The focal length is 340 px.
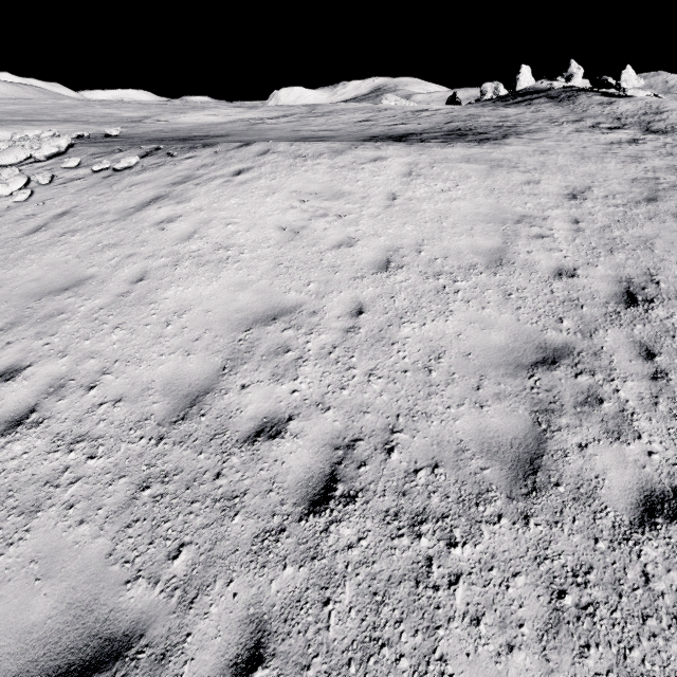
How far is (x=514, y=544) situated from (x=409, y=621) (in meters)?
1.18

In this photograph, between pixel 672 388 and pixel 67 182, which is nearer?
pixel 672 388

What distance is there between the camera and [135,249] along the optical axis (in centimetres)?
696

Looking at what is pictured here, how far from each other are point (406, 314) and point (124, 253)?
581cm

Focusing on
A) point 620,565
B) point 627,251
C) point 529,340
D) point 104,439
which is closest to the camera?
point 620,565

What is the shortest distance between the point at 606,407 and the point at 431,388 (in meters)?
2.08

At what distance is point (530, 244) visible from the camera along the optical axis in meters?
6.82

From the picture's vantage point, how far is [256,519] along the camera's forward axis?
3.42m

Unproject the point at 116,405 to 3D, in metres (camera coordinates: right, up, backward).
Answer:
(-2.93, -0.89, -4.48)

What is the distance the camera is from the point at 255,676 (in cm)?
261

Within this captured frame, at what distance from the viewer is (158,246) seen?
693 centimetres

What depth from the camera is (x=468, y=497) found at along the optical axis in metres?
3.45

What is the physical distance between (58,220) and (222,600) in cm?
932

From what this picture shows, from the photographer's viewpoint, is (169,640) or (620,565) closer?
(169,640)

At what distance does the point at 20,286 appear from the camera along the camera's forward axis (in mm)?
6469

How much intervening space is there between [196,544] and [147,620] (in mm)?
623

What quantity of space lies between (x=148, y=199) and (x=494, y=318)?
8430mm

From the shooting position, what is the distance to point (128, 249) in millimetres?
6984

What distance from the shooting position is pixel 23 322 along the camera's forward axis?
5.75 meters

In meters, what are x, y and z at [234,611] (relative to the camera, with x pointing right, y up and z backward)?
(-0.89, -2.34, -2.90)

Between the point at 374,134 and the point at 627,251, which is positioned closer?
the point at 627,251

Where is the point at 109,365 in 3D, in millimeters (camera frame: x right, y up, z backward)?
(-3333, -393, -4926)

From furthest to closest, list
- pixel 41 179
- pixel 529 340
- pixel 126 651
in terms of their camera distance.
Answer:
1. pixel 41 179
2. pixel 529 340
3. pixel 126 651
